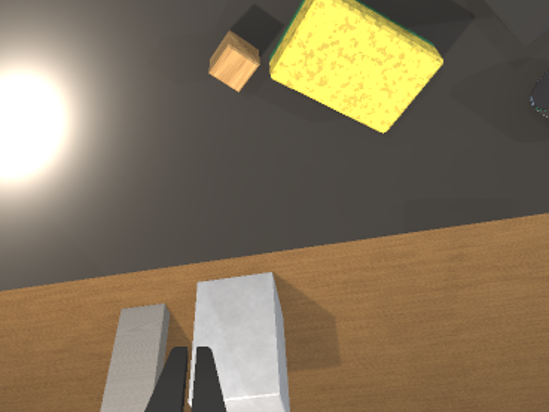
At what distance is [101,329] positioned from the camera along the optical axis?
192.3 centimetres

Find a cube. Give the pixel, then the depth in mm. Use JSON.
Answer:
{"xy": [234, 61], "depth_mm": 305}

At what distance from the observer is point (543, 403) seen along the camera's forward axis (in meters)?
2.44

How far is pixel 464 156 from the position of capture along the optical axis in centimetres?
38.6

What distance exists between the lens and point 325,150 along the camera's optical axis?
0.38m

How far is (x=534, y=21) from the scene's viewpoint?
0.28 metres

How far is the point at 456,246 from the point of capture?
1.72 metres

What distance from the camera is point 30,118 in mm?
345

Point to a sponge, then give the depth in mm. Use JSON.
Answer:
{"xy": [353, 57], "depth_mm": 305}

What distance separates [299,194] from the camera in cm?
40.1

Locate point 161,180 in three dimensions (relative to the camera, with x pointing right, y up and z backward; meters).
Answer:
(-0.086, 0.018, -0.385)

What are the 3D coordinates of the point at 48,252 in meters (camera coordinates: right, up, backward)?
(-0.194, -0.040, -0.427)
